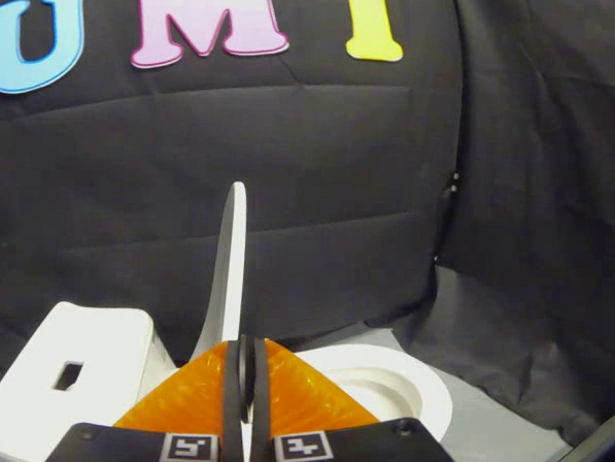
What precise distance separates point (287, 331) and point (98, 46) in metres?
1.091

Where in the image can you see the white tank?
(75, 386)

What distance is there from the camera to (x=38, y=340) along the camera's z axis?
0.350 m

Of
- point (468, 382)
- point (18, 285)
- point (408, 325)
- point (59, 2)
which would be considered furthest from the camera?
point (408, 325)

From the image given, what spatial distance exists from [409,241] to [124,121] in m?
0.907

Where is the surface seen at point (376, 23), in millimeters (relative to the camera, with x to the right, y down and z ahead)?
(214, -610, 696)

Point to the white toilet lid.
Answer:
(232, 267)

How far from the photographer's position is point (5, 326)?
0.751 metres

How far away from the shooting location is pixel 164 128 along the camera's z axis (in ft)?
2.190

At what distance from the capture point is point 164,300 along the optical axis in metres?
0.864

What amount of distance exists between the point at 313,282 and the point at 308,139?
47.3 centimetres

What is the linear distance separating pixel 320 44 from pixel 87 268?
91.3 cm

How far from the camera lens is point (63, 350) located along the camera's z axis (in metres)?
0.355

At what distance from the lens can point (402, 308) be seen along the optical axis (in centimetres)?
119.9

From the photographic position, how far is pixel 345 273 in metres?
1.011

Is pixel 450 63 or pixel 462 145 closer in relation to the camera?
pixel 450 63

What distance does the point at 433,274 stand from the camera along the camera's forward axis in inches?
45.67

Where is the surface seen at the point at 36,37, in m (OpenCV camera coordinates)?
(-0.626, -0.525, 0.449)

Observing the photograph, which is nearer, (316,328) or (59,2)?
(59,2)
